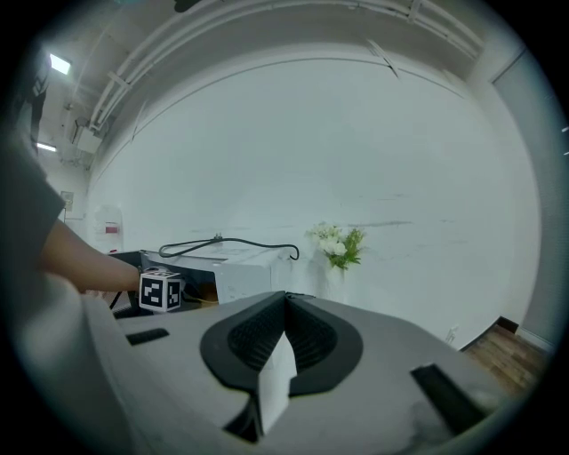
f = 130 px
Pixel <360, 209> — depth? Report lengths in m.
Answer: 0.514 metres
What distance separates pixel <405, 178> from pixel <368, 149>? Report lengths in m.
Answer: 0.219 metres
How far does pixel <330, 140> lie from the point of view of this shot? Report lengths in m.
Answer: 0.539 metres
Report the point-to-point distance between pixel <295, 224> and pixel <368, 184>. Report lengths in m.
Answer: 0.360 metres
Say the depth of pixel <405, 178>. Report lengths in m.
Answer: 0.475 metres
